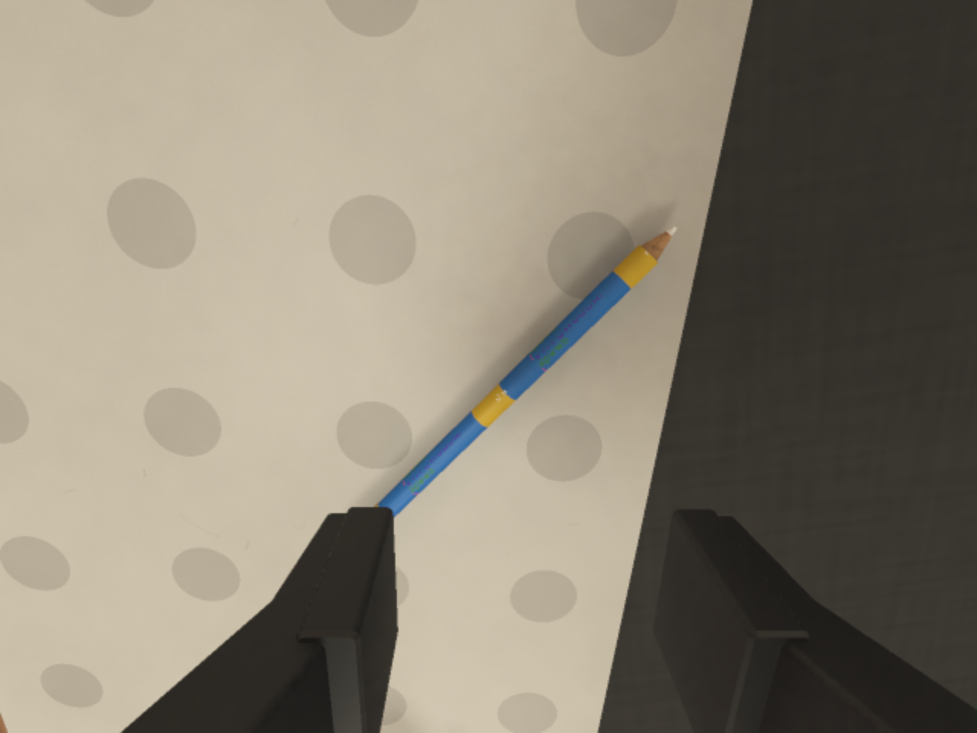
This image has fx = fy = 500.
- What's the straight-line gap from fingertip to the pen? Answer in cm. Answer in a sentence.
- The pen is located 6.7 cm from the end effector's fingertips.
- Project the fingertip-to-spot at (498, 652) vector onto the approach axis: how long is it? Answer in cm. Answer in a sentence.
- Along the tool axis, the spot at (498, 652) sits beyond the tool tip by 7.6 cm.
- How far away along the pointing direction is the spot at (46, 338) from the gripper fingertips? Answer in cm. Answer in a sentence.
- The spot at (46, 338) lies ahead of the gripper tips, along the gripper axis, by 7.8 cm.
